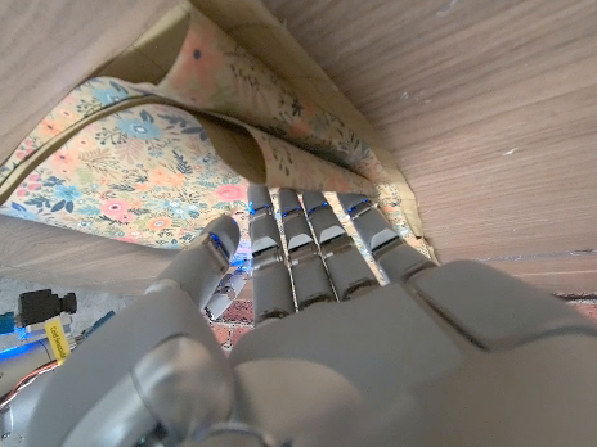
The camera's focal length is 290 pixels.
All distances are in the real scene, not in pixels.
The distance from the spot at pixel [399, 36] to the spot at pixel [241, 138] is 53 millimetres.
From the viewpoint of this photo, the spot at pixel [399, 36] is 86 millimetres away.
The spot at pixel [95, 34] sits 83 millimetres from the camera.
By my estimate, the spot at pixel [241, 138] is 95 millimetres from the camera.
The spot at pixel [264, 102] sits 93 millimetres from the camera.
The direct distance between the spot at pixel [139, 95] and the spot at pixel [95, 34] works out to 20 millimetres.
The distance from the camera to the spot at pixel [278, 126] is 101 millimetres.
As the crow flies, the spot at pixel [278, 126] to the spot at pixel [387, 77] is 38 millimetres.
